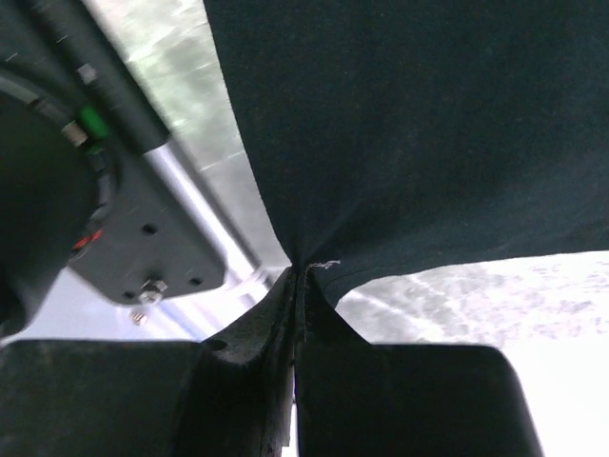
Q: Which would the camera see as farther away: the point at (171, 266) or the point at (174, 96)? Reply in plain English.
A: My answer is the point at (171, 266).
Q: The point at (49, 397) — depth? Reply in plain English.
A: Looks like 3.1 centimeters.
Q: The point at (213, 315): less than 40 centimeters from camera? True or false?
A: true
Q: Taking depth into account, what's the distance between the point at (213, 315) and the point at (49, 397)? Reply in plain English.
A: Somewhere around 20.5 centimeters.
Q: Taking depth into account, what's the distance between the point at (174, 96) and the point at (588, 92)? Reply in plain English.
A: approx 14.2 centimeters
